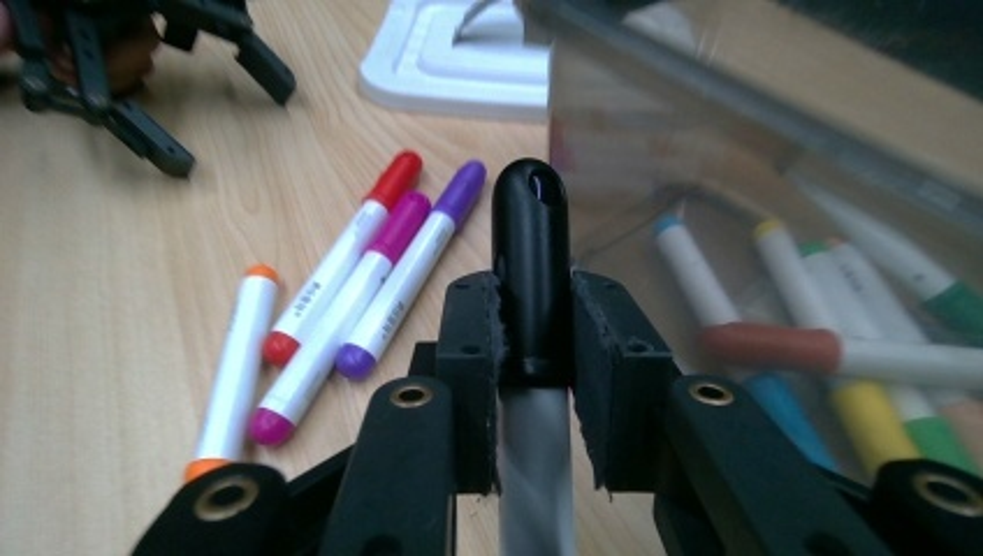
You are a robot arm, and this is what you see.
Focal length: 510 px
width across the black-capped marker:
1.6 cm.
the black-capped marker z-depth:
10.7 cm.
